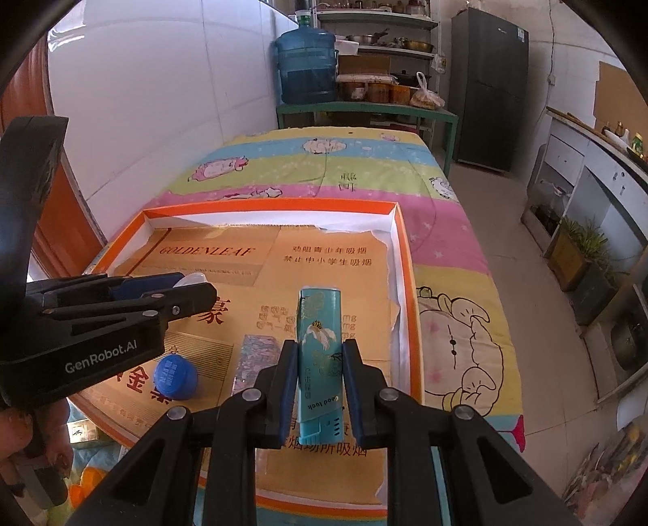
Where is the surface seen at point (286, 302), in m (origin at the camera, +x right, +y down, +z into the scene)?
(-0.025, 0.014, 0.177)

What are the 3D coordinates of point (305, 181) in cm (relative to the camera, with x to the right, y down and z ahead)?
(-2.2, -14.0, 32.1)

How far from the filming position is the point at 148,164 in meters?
0.34

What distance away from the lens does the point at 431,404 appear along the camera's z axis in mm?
125

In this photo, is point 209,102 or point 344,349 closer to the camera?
point 344,349

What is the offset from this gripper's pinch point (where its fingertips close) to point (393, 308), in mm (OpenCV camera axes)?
(50, -18, 40)

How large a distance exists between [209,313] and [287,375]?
0.11 meters

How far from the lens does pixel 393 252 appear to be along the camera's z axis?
0.20 m

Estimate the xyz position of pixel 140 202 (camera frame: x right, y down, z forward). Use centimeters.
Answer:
(-32.3, -14.4, 34.0)

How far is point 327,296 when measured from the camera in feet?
0.43

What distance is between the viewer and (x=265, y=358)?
0.13 meters

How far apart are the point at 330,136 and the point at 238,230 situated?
381 millimetres

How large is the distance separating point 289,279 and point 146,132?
0.42 m

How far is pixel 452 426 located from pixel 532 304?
3.608 feet

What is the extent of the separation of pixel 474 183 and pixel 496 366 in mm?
1839

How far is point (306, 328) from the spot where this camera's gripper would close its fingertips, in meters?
0.02

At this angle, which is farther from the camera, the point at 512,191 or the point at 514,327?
the point at 512,191

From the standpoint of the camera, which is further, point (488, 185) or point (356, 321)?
point (488, 185)

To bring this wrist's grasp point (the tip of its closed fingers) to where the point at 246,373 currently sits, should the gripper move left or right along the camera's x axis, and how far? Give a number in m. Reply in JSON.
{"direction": "left", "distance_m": 0.042}

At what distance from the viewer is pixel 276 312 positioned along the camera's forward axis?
0.561ft

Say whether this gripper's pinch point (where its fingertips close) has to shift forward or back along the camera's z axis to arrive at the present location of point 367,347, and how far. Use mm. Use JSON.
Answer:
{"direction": "forward", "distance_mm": 23}

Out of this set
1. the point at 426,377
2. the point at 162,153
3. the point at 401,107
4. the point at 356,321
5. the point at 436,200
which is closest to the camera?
the point at 426,377

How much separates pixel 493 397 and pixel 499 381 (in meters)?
0.01

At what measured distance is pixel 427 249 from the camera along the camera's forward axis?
0.713 feet

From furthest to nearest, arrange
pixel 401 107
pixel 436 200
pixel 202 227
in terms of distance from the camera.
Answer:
pixel 401 107
pixel 436 200
pixel 202 227

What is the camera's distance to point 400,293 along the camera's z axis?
0.562 feet

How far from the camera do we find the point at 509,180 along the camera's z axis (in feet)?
5.17
